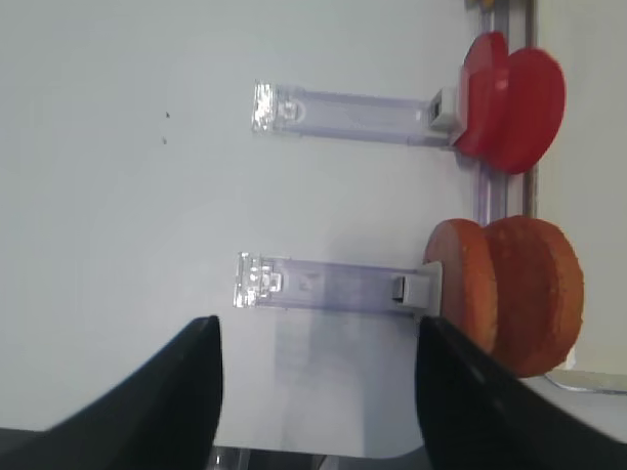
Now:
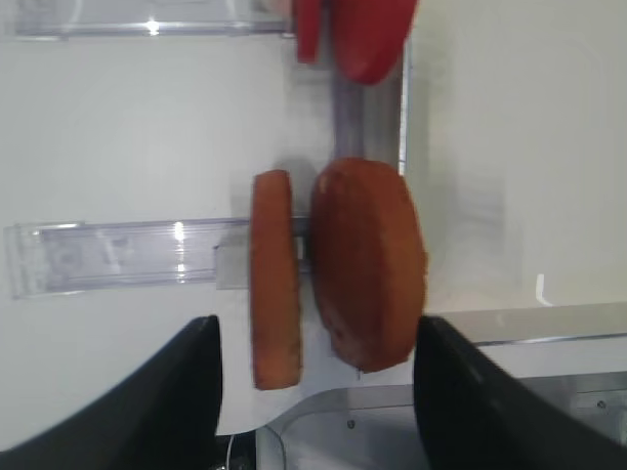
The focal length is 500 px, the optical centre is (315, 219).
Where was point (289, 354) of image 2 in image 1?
[486, 327]
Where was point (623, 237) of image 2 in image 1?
out of view
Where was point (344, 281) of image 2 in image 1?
[510, 295]
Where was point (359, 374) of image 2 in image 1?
hidden
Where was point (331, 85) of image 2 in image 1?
[475, 182]
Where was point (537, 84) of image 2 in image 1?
[618, 198]
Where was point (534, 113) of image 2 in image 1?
[617, 218]
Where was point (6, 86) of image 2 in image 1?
[259, 159]
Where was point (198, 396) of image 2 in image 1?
on the gripper
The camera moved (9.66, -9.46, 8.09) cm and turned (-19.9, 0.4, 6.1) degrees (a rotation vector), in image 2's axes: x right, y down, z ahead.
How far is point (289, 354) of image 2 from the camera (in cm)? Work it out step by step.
Match in image 1: (486, 327)
Lens distortion: small
Corrected for the turn = (486, 327) rotated by (19.9, -0.4, -6.1) degrees = (482, 133)
Parallax in y = 133 − 354 = -221 px
Pixels from centre = 133 − 219 = -86 px
Depth = (focal length × move down − pixels from centre × move ahead) / parallax = (500 × (-9.46) − (-86) × 8.09) / (-221) = (-4730 − (-695.74)) / (-221) = -4034.26 / (-221) = 18.3 cm
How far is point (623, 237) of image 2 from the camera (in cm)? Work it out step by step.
Match in image 1: out of view, so can't triangulate
Depth ≈ 28.6 cm
